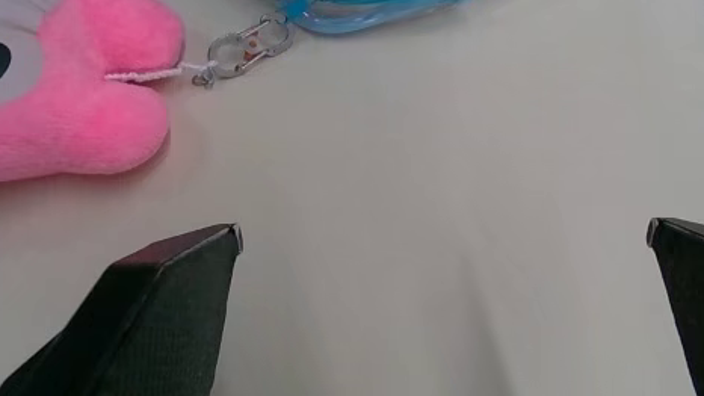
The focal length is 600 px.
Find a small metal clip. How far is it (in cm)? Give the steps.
Pixel: (236, 53)
Opposite edges: (202, 70), (290, 27)
Apparent size = √((290 - 202)² + (70 - 27)²) = 98 px
True size ≈ 3.4 cm
Depth = focal length × true size / apparent size = 600 × 3.4 / 98 = 20.8 cm
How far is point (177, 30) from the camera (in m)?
0.187
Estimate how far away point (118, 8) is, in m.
0.174
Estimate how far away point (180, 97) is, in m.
0.199
